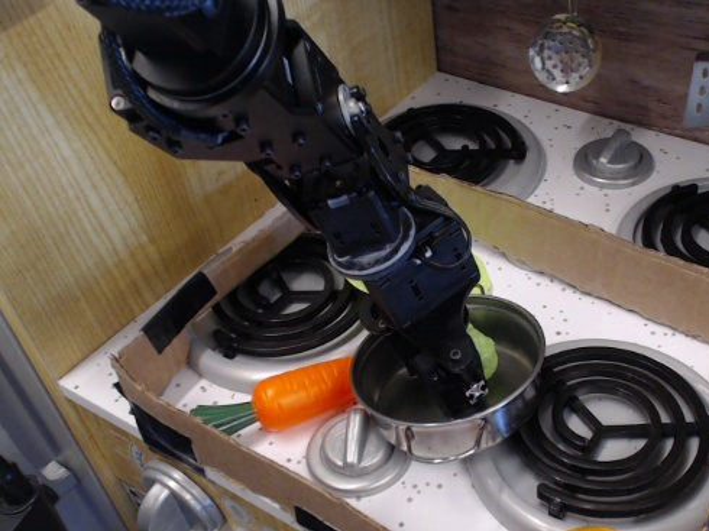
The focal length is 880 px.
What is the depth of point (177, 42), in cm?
23.7
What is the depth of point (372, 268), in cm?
35.8
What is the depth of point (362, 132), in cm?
31.1
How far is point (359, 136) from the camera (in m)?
0.313
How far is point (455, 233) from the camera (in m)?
0.375
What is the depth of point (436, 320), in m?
0.393
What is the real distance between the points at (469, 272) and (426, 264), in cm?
2.6
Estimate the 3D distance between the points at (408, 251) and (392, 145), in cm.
4.3
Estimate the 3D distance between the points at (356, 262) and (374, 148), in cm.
5.7
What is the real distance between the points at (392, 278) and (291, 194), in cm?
5.5
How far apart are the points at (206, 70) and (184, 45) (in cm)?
0.8
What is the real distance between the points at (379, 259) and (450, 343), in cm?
5.0
